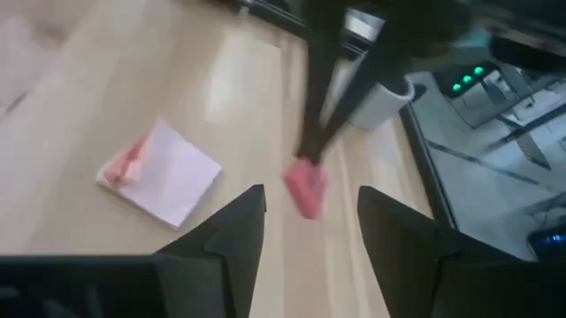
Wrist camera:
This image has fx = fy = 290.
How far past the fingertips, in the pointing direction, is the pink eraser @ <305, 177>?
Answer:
About 10 millimeters.
